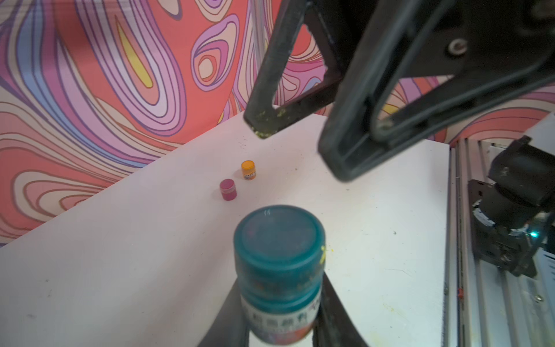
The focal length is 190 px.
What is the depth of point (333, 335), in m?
0.062
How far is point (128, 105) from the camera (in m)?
0.500
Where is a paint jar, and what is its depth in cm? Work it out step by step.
Position in the image: (280, 236)
Endpoints: (237, 278), (323, 271)
Apparent size = sqrt((323 - 237)^2 + (278 - 271)^2) = 86 px
Actual size: about 2.8 cm
Depth = focal length * actual size / apparent size = 190 * 2.8 / 86 = 6.2 cm
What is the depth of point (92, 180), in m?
0.476
